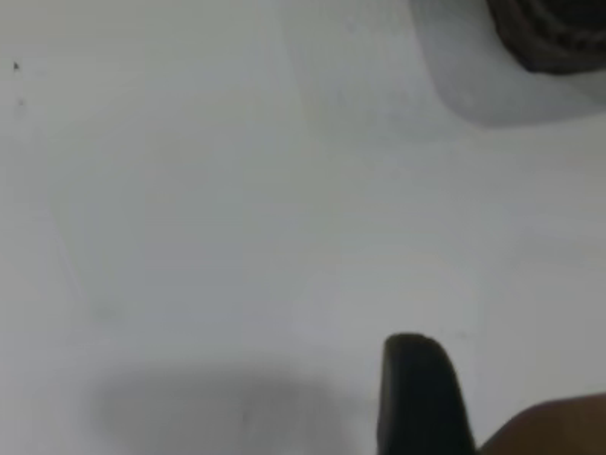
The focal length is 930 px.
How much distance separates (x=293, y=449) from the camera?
0.450 meters

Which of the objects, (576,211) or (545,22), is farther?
(576,211)

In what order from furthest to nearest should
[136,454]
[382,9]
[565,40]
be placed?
[382,9] > [136,454] > [565,40]

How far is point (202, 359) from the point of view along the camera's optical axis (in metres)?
0.453

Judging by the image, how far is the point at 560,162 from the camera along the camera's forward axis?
0.477 m

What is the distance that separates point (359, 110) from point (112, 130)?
0.412ft

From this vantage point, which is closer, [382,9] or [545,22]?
[545,22]

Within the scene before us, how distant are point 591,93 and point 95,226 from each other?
25.9cm

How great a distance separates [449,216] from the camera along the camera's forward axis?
47.0cm

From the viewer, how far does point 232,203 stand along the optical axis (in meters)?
0.464

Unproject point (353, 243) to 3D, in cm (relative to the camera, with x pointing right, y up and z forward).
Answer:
(2.5, -0.8, 46.5)

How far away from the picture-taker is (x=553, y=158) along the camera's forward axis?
47.7 centimetres

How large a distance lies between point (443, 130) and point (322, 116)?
61 millimetres

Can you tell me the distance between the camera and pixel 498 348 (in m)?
0.462

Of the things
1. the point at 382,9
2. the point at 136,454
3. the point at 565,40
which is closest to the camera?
the point at 565,40

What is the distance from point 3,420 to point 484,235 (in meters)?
0.249

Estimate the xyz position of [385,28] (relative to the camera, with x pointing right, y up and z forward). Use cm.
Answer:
(4.2, 10.3, 48.1)

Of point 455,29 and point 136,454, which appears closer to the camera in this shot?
point 136,454

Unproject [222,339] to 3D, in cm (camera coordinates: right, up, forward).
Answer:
(-3.9, -5.5, 45.5)

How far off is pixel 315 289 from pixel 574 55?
0.165 m

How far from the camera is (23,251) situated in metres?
0.456

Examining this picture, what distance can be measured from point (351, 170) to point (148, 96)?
0.359ft

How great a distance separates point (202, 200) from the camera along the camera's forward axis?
46.4 centimetres
